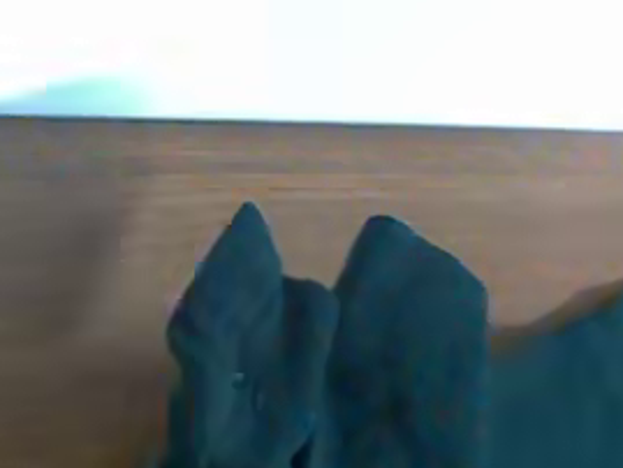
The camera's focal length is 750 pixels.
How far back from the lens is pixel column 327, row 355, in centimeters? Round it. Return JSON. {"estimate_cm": 21}
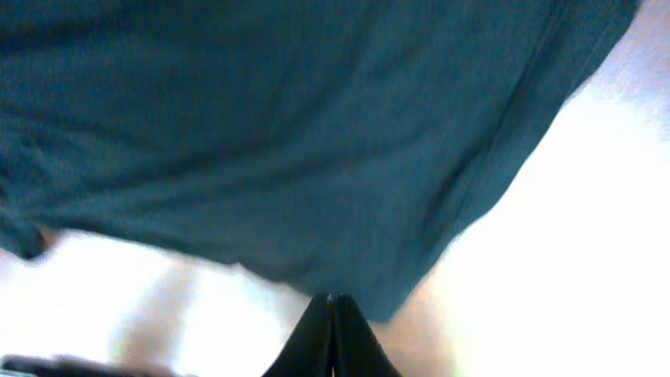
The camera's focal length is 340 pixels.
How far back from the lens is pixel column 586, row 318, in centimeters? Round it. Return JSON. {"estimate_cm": 27}
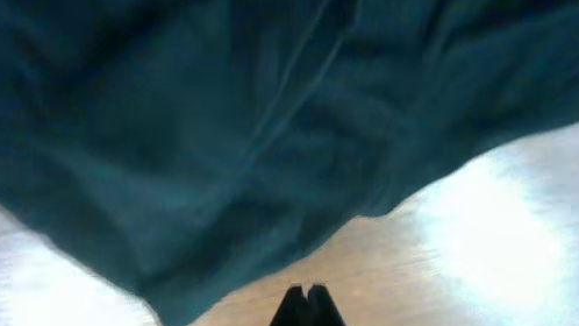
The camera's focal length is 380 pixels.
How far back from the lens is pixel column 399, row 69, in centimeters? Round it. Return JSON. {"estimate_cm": 14}
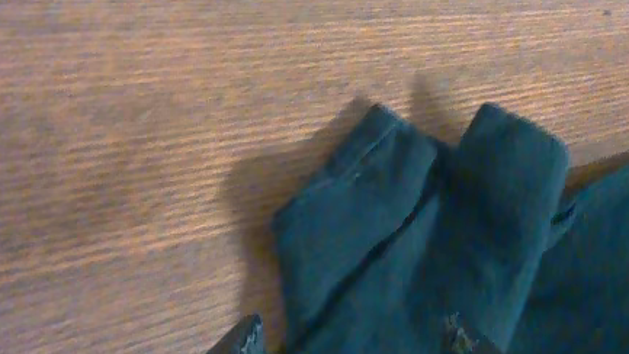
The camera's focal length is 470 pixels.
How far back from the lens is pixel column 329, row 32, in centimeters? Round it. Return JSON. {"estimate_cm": 16}
